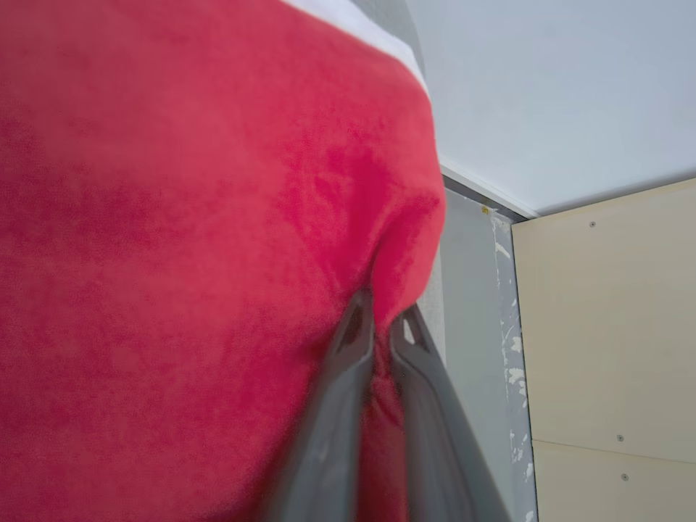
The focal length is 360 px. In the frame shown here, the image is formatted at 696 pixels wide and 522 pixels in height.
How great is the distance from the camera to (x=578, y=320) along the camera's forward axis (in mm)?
752

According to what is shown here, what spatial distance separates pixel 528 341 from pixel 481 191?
0.402 metres

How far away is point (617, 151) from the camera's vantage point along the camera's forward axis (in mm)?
602

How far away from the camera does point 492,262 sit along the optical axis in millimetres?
832

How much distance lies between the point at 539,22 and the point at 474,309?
0.516 m

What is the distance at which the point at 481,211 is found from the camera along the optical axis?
2.757ft

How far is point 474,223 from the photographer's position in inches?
31.75

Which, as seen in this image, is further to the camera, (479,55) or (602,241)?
(602,241)

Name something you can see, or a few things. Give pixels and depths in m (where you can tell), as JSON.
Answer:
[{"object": "red garment", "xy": [148, 218]}, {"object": "beige panel", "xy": [691, 326], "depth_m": 0.578}]

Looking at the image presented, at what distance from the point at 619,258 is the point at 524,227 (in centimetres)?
24.1

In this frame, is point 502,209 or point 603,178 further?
point 502,209

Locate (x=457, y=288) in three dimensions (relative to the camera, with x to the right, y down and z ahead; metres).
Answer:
(0.229, 0.055, 0.716)

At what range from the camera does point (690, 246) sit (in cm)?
60.6

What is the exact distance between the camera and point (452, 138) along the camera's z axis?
599 mm

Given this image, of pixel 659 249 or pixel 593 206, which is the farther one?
pixel 593 206

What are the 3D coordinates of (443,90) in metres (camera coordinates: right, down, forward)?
(0.134, -0.237, 0.498)

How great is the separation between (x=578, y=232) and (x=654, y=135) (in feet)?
0.913

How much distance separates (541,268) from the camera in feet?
2.757
